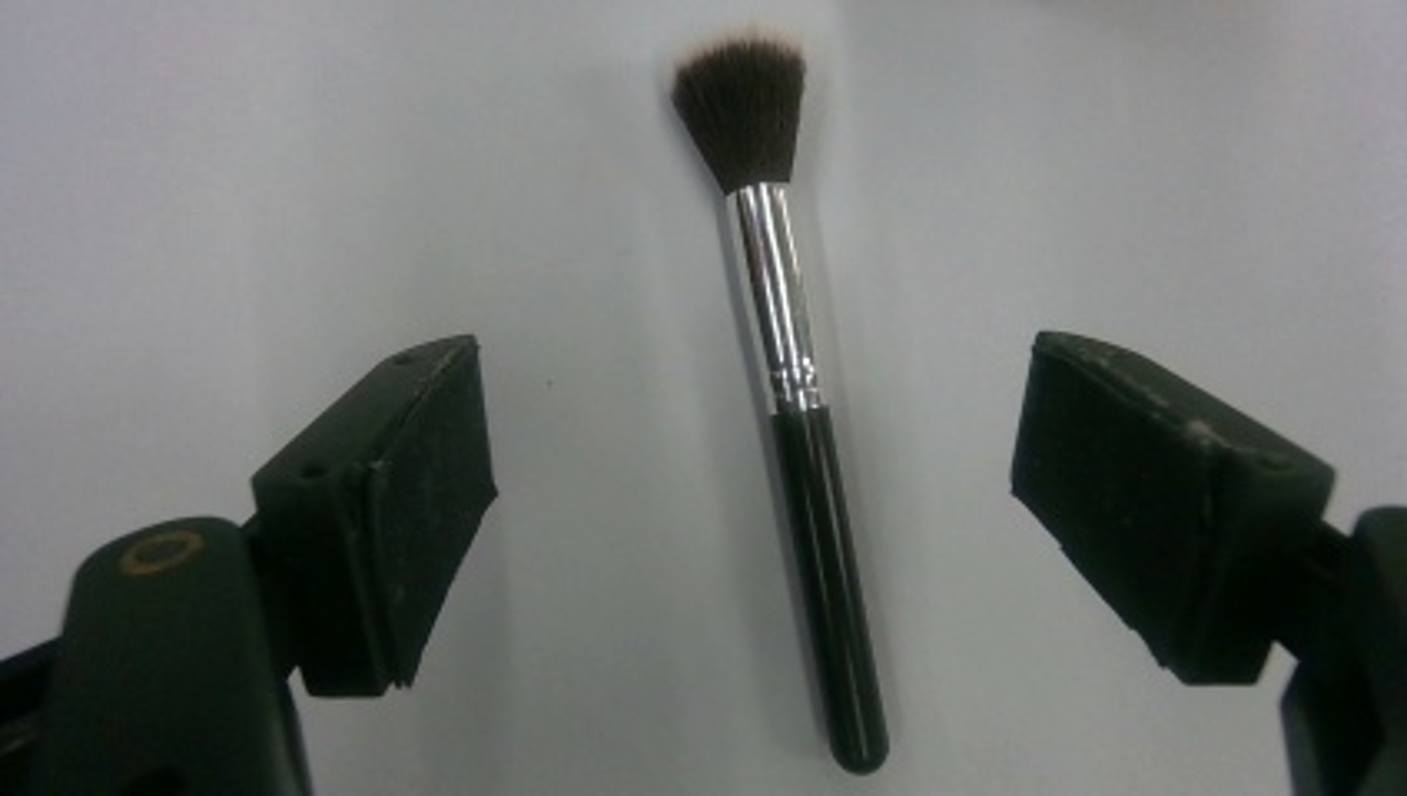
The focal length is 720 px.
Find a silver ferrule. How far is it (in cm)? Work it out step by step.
Pixel: (758, 223)
Edges: (754, 188), (794, 407)
Size in the image = sqrt((794 - 754)^2 + (407 - 188)^2) = 223 px
Actual size: about 4.5 cm
Distance from the camera = focal length * actual size / size in the image = 720 * 4.5 / 223 = 14.5 cm
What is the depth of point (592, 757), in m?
0.146
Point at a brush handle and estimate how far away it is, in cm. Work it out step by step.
Pixel: (827, 568)
Edges: (803, 595), (858, 585)
Size in the image = sqrt((858 - 803)^2 + (595 - 585)^2) = 56 px
Actual size: about 1.1 cm
Distance from the camera = focal length * actual size / size in the image = 720 * 1.1 / 56 = 14.1 cm
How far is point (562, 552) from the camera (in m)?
0.149
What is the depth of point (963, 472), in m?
0.150
